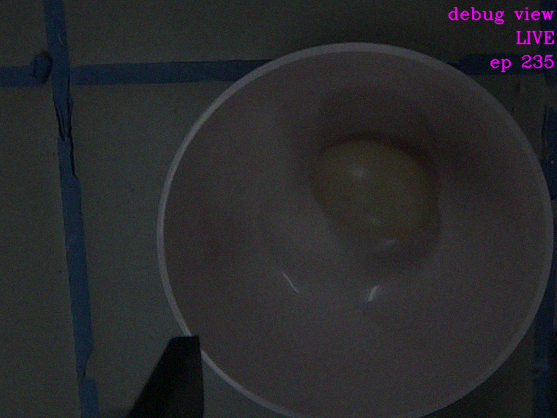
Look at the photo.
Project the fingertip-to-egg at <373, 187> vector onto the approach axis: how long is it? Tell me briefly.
About 81 mm along the axis.

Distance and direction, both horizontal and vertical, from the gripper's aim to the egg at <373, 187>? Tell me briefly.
About 7 mm to the right and 31 mm up.

